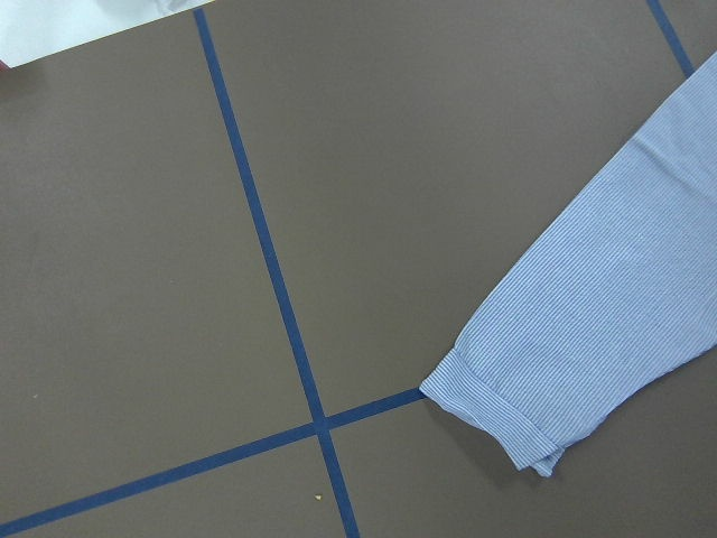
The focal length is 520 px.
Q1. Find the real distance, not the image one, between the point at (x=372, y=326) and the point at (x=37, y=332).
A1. 0.283m

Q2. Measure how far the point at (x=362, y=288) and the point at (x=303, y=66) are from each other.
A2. 0.213m

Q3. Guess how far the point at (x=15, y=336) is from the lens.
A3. 0.439m

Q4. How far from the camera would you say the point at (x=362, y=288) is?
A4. 0.434m

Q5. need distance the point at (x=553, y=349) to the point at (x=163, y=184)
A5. 0.360m

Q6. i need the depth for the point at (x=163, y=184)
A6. 0.460m

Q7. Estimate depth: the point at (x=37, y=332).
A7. 0.439m

